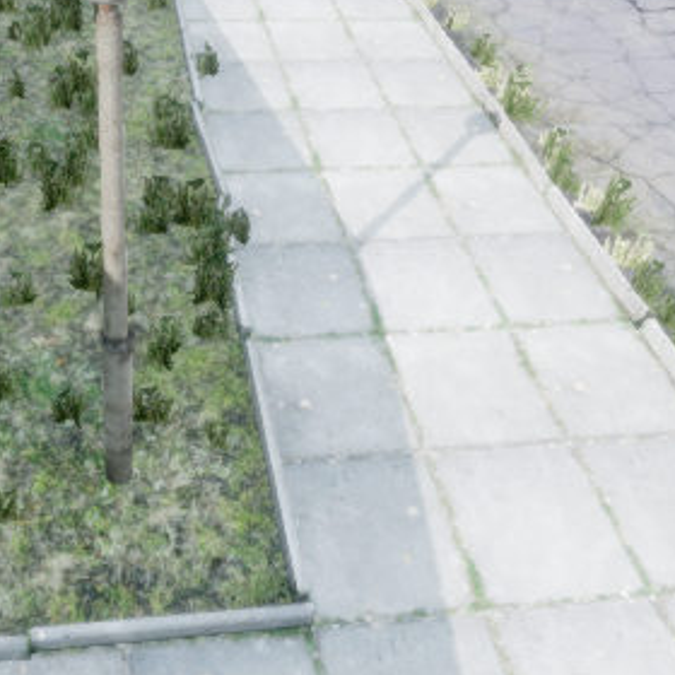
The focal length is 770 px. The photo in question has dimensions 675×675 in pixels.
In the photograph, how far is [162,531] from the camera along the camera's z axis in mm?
4680

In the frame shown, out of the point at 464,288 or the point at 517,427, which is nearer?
the point at 517,427

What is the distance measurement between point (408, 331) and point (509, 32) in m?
5.42

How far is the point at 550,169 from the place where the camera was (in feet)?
24.9

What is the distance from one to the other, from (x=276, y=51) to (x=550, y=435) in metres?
5.24

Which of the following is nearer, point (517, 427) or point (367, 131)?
point (517, 427)

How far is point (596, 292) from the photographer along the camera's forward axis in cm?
677

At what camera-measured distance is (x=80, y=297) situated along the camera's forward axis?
5.68 metres

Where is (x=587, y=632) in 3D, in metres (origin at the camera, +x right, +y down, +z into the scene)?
(1.29, 1.56, 4.89)

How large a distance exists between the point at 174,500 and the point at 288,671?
112cm

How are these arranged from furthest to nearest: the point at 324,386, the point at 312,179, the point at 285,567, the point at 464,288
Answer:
the point at 312,179
the point at 464,288
the point at 324,386
the point at 285,567

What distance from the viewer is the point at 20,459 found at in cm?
476

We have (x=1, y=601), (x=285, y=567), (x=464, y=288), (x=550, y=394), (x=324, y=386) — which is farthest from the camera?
(x=464, y=288)

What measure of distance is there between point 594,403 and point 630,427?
0.26 meters

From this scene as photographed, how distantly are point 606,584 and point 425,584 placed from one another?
1.06m

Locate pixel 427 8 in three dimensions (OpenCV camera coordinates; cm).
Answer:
(115, -427, 984)

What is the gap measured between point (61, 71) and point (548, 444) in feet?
17.6

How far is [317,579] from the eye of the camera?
4720 millimetres

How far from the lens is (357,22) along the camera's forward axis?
932 cm

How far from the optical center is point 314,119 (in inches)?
306

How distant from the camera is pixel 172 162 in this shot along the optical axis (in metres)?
6.93

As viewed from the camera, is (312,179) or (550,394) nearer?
(550,394)

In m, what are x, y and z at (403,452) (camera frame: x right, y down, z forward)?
(0.38, 0.71, 5.40)
